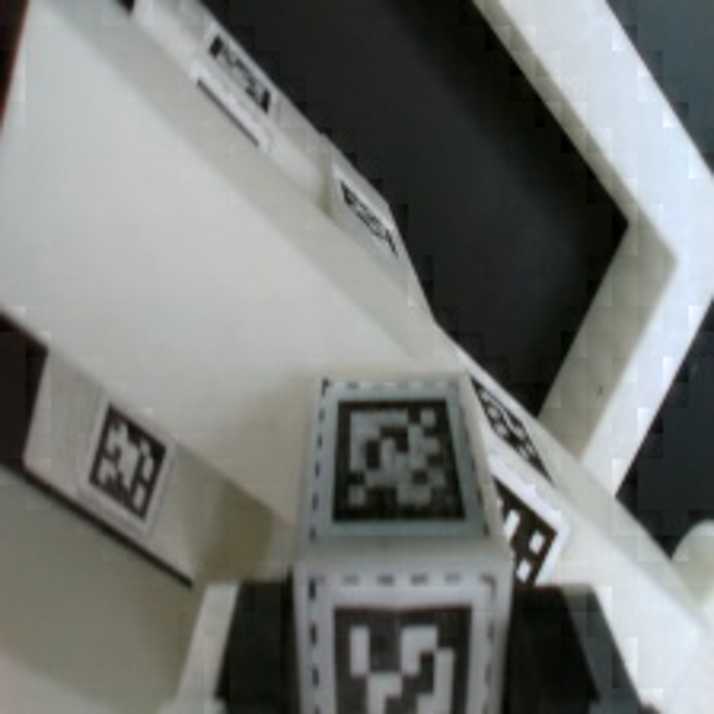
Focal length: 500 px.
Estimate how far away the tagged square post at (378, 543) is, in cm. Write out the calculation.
Physical span: about 2.7 cm
Opposite edges: (307, 543), (505, 543)
Apparent span = 505 - 307 = 198 px
Distance = focal length * physical span / apparent span = 500 * 2.7 / 198 = 6.8 cm
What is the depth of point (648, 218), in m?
0.179
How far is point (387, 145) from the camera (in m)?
0.189
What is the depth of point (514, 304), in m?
0.212
